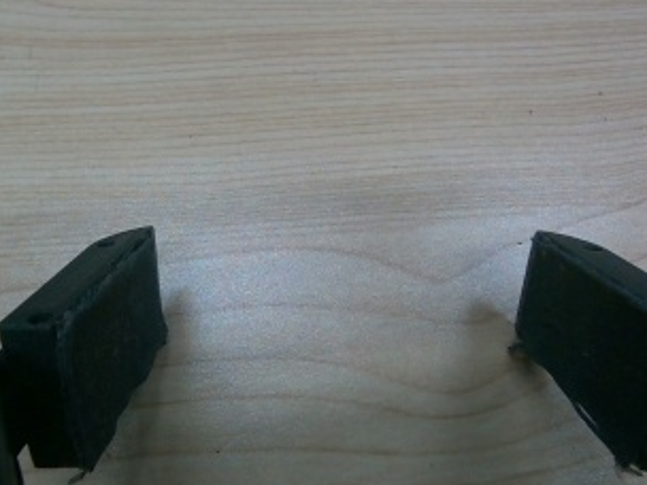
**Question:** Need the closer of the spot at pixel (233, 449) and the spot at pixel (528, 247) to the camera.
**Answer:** I'd say the spot at pixel (233, 449).

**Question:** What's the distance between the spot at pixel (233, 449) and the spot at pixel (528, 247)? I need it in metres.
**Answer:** The distance is about 0.082m.

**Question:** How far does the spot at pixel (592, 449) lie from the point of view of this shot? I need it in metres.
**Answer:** It's roughly 0.094m from the lens.

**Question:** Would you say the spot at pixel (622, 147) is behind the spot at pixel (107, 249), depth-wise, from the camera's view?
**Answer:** Yes.

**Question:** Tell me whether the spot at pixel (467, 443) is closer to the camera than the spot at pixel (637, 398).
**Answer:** No.

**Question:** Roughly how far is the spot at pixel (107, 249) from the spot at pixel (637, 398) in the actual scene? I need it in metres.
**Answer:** 0.085m or so.

